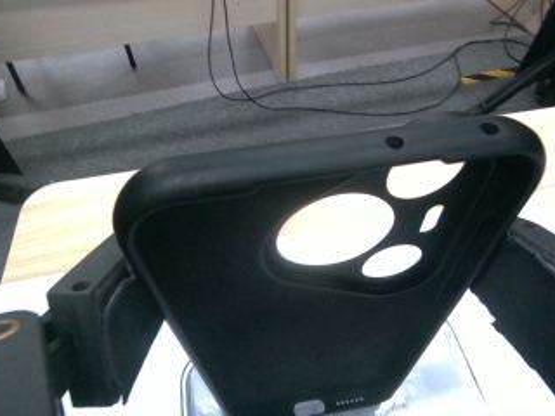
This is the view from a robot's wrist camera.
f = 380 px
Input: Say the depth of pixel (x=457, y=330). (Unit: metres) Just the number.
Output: 0.21
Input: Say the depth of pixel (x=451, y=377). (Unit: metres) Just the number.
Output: 0.19
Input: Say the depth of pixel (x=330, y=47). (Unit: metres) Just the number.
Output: 1.64
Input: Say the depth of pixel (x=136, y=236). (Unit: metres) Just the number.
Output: 0.06
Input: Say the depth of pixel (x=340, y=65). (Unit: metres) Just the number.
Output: 1.56
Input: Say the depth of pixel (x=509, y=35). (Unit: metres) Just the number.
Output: 1.67
